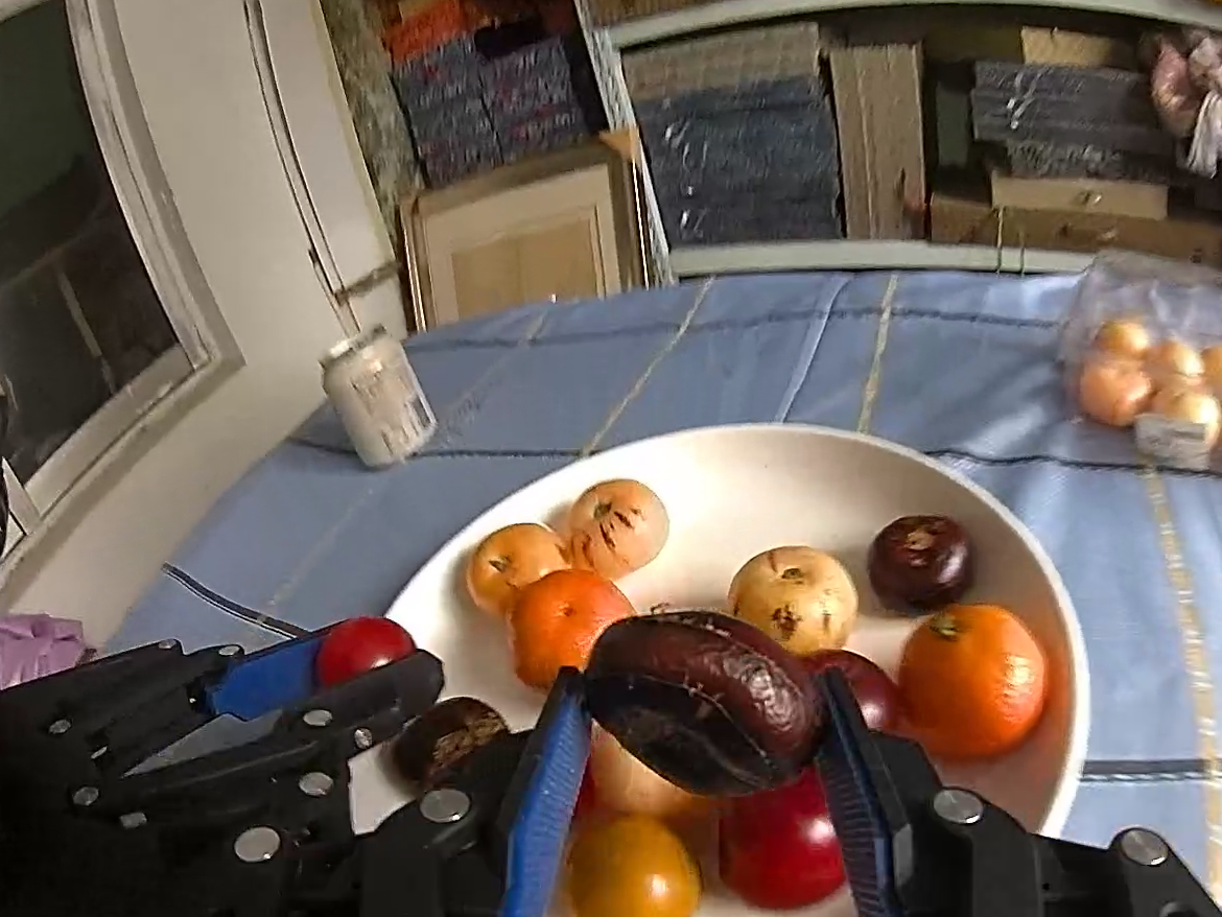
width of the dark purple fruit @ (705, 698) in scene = 4.3 centimetres
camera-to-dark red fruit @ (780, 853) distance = 14.2 centimetres
